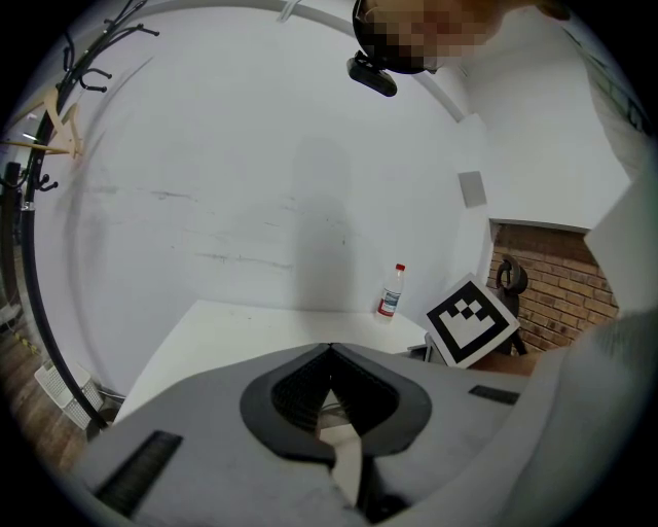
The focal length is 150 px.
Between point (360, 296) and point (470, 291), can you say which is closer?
point (470, 291)

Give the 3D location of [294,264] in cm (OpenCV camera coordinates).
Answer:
(-11.3, 0.6, 49.1)

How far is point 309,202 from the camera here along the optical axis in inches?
18.65

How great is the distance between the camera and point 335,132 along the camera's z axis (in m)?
0.45

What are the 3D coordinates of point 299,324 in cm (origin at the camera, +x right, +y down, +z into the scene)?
(-8.9, 18.6, 43.8)

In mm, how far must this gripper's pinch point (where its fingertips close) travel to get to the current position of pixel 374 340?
410

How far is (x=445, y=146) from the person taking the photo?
68.5 centimetres

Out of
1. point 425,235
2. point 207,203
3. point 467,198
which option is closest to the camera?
point 207,203

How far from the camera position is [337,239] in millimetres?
533

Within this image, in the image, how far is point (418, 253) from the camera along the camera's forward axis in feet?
2.31

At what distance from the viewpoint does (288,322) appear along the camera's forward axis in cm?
42.9

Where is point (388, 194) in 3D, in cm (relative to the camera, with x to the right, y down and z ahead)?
(23.7, -27.7, 57.8)

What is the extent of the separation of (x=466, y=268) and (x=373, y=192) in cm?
80.7

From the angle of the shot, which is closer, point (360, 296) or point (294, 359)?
point (294, 359)

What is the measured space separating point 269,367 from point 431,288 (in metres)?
0.97

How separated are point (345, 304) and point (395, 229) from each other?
0.37 meters

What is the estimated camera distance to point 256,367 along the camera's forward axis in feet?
0.22

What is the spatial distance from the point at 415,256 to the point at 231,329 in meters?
0.78

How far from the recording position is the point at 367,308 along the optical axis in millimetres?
638

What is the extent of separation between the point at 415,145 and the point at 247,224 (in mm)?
826

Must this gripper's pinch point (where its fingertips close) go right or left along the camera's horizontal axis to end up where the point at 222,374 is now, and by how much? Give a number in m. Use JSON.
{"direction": "left", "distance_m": 0.059}

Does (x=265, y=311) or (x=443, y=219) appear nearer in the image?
(x=265, y=311)

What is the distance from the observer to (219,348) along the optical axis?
0.835 ft

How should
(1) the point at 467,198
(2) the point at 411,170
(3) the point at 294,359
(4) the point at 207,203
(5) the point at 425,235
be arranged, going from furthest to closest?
(1) the point at 467,198 → (5) the point at 425,235 → (2) the point at 411,170 → (4) the point at 207,203 → (3) the point at 294,359

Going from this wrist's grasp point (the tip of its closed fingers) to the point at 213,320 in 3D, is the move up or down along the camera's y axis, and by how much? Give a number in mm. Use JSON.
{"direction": "down", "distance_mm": 96}

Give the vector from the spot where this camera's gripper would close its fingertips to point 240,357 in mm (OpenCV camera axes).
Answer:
(-186, 136, 144)

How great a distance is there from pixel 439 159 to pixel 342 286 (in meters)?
0.89
